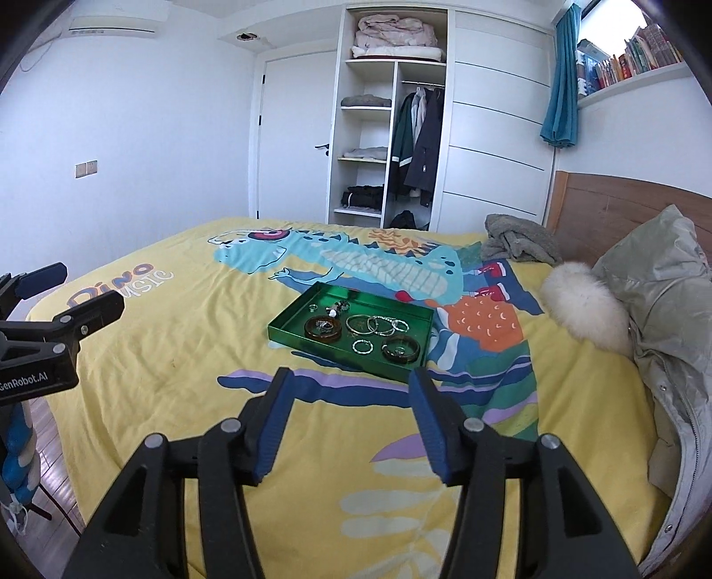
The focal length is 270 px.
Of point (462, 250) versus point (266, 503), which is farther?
point (462, 250)

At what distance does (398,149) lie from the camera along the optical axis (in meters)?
1.584

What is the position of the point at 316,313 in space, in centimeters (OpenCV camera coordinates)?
(-8.2, 3.2, 61.6)

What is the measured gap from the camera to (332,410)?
1.289ft

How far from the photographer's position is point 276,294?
26.57 inches

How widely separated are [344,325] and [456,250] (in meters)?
0.761

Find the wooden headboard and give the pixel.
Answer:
(623,200)

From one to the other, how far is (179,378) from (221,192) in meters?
2.333

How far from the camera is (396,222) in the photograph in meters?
1.917

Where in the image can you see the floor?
(48, 445)

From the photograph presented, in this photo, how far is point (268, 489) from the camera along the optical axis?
0.263 m

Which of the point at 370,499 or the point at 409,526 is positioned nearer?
the point at 409,526

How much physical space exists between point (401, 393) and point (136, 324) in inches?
23.85

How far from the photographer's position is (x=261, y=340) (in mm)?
518

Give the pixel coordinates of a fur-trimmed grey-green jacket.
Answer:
(658, 311)

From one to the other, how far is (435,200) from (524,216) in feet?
1.949

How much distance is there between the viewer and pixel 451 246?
3.844 ft

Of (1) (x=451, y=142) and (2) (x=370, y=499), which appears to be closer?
(2) (x=370, y=499)

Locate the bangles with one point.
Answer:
(323,328)

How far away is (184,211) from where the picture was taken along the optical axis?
1.871 meters

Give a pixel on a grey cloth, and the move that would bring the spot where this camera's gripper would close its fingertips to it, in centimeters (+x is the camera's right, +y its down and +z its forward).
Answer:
[520,242], offset (56.4, -22.6, 64.7)

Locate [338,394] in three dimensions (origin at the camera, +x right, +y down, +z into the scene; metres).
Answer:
(-0.022, 0.153, 0.422)

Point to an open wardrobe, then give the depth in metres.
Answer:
(392, 111), 1.448 metres
